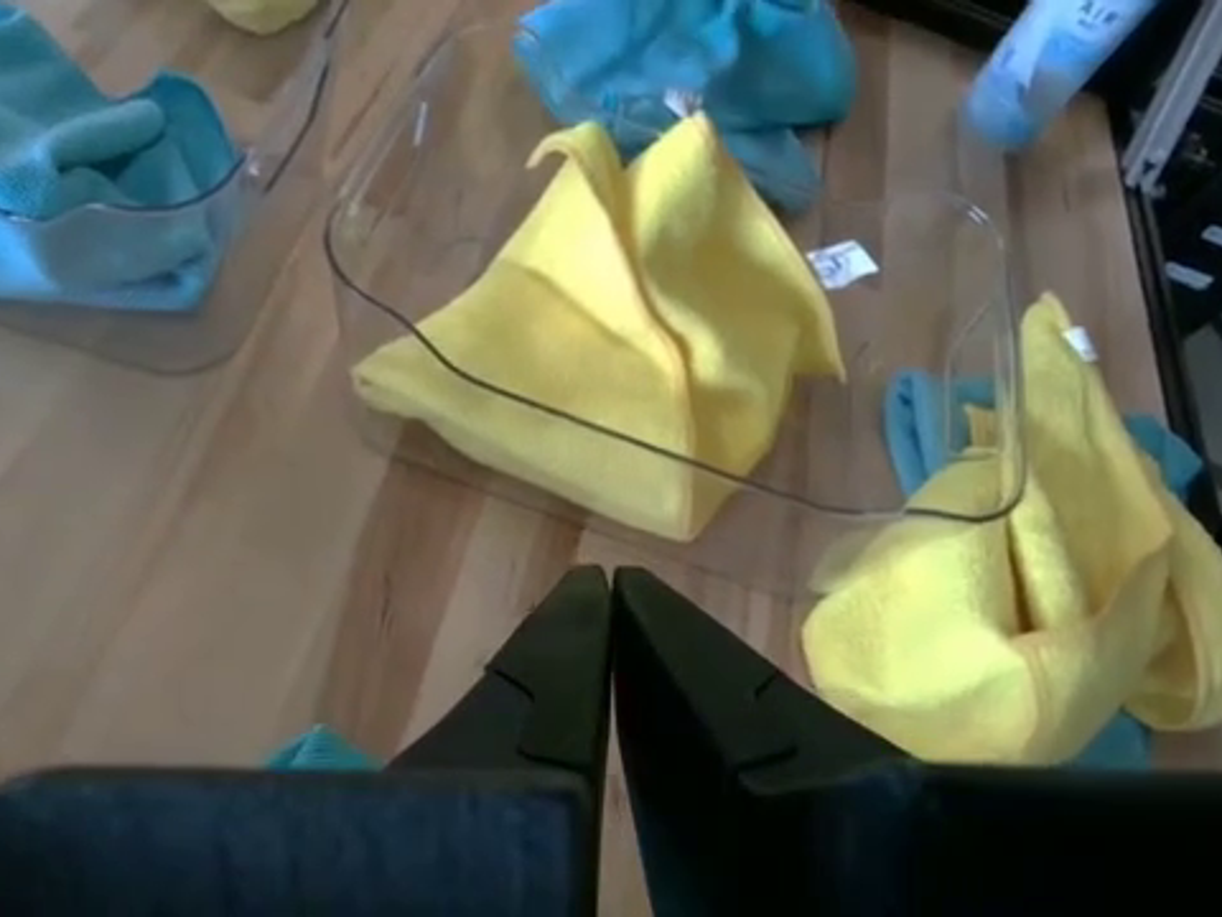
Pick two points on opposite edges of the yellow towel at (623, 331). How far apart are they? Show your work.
Real span ≈ 15.1 cm
Opposite edges: (509, 237), (764, 448)
Apparent span = √((764 − 509)² + (448 − 237)²) = 331 px
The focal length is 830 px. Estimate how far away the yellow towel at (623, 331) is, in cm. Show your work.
Depth = focal length × real span ÷ apparent span = 830 × 15.1 ÷ 331 = 37.9 cm
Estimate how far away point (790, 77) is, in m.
0.51
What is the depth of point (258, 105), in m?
0.44
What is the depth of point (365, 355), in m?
0.38
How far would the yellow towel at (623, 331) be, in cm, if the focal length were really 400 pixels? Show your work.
Depth = focal length × real span ÷ apparent span = 400 × 15.1 ÷ 331 = 18.2 cm
